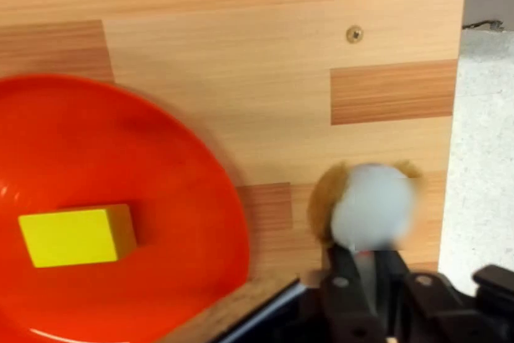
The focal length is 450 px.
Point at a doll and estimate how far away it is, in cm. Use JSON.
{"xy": [373, 203], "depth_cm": 15.8}
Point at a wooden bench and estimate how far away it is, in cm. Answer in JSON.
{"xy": [259, 120], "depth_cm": 24.5}
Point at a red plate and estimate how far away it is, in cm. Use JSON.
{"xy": [186, 169], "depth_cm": 24.9}
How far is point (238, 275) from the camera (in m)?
0.266
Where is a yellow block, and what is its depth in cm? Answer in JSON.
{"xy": [69, 237], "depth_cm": 22.0}
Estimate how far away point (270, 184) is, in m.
0.261
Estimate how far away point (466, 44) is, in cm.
78.0
